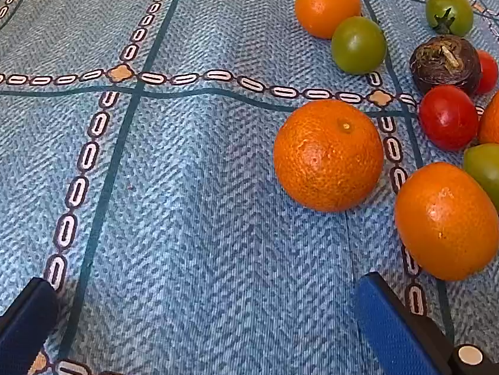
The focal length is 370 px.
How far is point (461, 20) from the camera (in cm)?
17.3
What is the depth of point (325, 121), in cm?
11.2
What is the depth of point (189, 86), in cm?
16.3
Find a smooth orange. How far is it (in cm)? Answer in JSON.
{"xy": [328, 146], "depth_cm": 10.8}
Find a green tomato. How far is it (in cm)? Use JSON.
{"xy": [450, 12], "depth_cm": 17.5}
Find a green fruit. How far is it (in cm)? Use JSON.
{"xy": [357, 45], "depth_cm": 15.4}
